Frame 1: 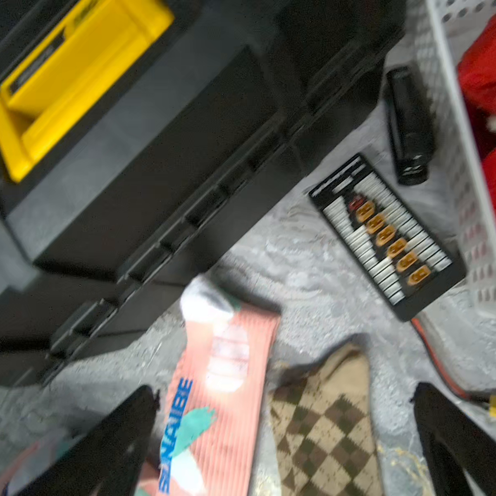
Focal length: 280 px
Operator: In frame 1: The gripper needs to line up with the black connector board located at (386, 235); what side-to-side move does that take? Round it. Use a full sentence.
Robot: The lateral shift required before the jaws line up with the black connector board located at (386, 235) is 0.09 m to the right.
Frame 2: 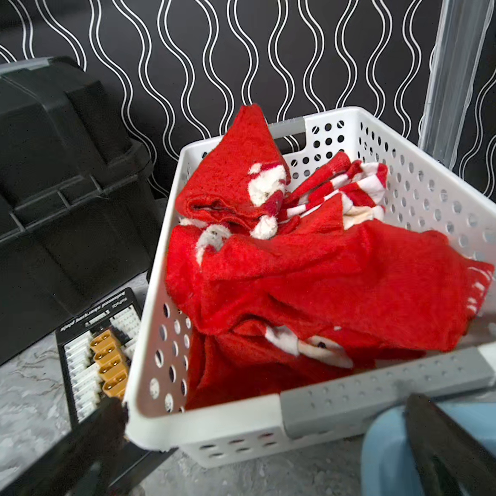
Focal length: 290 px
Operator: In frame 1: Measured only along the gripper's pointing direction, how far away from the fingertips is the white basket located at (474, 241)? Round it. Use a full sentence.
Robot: Looking down the gripper's axis, the fingertips are behind the white basket located at (474, 241) by 0.13 m.
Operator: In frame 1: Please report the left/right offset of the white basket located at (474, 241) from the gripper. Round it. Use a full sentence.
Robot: The arm's lateral step to align the jaws with the white basket located at (474, 241) is 0.14 m to the right.
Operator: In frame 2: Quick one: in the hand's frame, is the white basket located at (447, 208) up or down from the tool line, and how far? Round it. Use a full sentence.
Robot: Relative to where the jaws point in the wrist view, the white basket located at (447, 208) is 0.02 m up.
